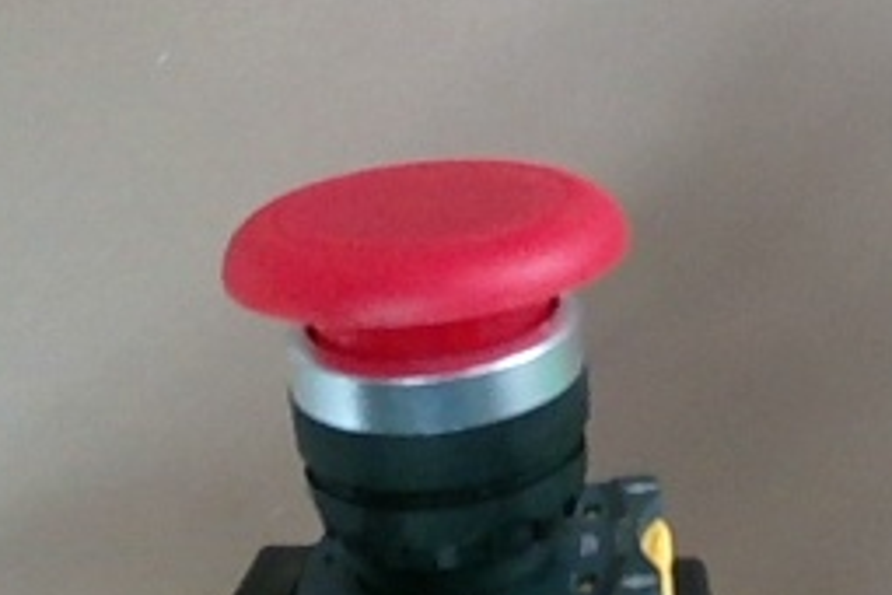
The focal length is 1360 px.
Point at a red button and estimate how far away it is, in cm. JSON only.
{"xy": [414, 264], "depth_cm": 12.3}
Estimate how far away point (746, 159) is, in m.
0.439
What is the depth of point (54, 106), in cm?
45.8
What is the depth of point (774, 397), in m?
0.455
